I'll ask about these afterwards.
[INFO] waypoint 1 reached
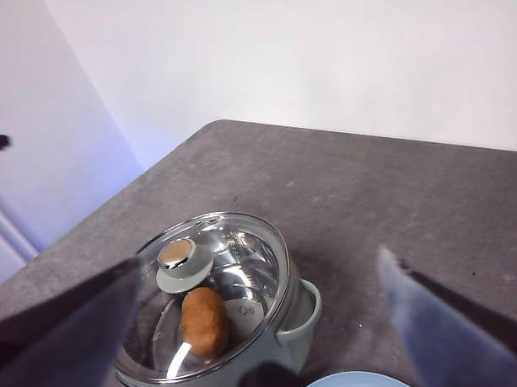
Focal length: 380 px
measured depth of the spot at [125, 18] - 105.7cm
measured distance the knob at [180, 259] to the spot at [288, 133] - 57.9cm
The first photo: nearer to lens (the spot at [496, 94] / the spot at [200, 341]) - The spot at [200, 341]
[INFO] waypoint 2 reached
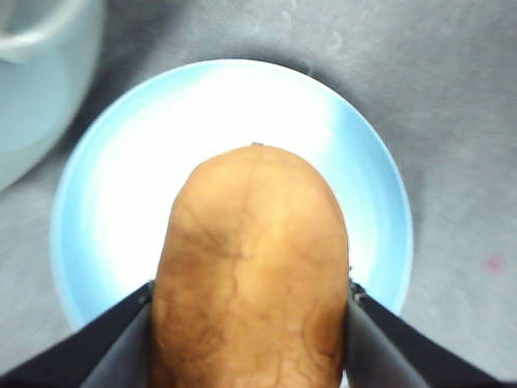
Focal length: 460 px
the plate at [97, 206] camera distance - 27.5cm
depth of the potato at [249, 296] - 10.1cm
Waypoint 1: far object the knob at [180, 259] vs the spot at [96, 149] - The spot at [96, 149]
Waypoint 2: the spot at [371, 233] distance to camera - 27.2cm
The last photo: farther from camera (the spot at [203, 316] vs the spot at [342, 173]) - The spot at [342, 173]
